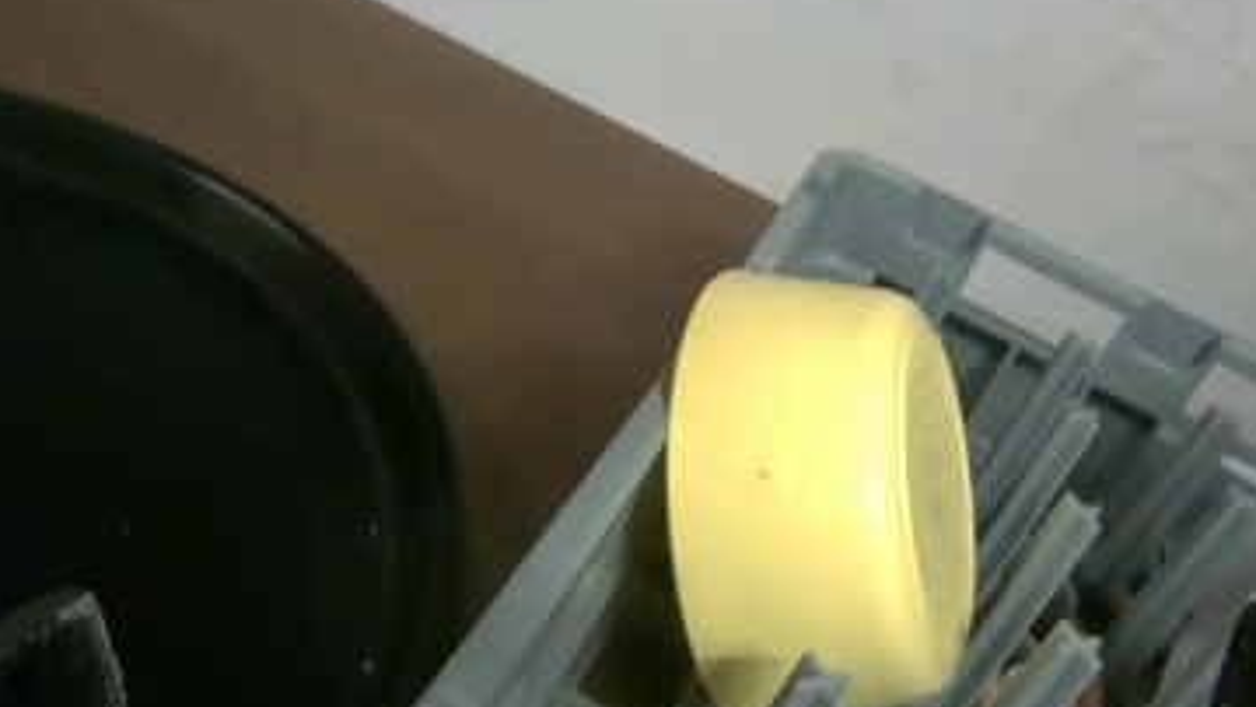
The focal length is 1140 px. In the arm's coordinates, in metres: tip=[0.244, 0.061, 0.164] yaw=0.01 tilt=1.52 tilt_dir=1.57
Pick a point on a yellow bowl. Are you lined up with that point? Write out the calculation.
Yellow bowl: at (820, 470)
Spot straight below the gripper: below the image
Gap right in the image: about 0.060 m
Gap up in the image: about 0.125 m
Image right, in the arm's axes = (cos(yaw), sin(yaw)) = (cos(0.01), sin(0.01)) = (1.000, 0.010)
Image up, in the arm's axes = (-sin(yaw), cos(yaw)) = (-0.010, 1.000)
Move = gap right * image right + gap up * image up = 0.060 * (1.000, 0.010) + 0.125 * (-0.010, 1.000) = (0.059, 0.126) m
Target = tip + move = (0.244, 0.061) + (0.059, 0.126) = (0.303, 0.187) m
Distance to move = sqrt(0.059^2 + 0.126^2) = 0.139 m
Lined up (within 0.02 m)? 0.139 >= 0.02, so no
